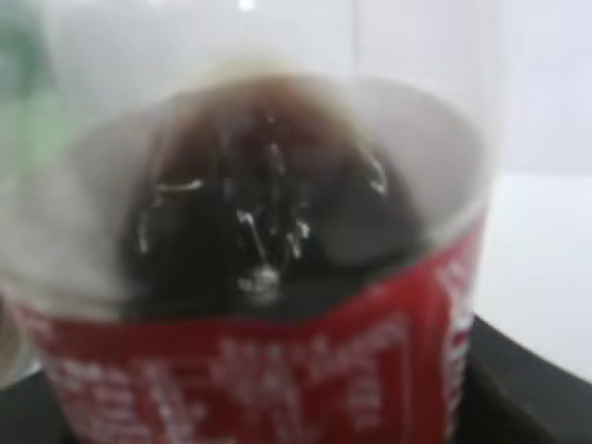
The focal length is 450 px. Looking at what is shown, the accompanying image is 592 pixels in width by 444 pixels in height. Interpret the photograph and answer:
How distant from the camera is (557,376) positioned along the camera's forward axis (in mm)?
70

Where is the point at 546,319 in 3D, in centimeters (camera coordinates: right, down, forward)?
(13.0, 6.0, 24.0)

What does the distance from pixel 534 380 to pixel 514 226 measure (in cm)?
25.1

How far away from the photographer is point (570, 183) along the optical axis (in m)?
0.324

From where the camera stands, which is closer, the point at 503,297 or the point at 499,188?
the point at 503,297

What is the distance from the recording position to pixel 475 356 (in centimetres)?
7.6

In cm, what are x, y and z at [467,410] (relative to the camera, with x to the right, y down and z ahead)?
(2.5, 3.0, 6.7)

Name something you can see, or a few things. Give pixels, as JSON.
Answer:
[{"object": "cola", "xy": [269, 232]}]

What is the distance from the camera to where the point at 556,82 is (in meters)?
0.292

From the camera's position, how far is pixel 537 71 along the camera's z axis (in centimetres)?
29.2

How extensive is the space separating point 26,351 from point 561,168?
1.156 feet

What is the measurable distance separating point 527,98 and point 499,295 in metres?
0.138

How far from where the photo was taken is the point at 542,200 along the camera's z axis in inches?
12.36

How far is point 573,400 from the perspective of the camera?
0.062 metres

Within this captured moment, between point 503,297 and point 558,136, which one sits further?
point 558,136

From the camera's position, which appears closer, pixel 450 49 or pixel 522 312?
pixel 522 312

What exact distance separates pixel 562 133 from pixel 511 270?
0.111 m

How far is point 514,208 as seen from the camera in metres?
0.309
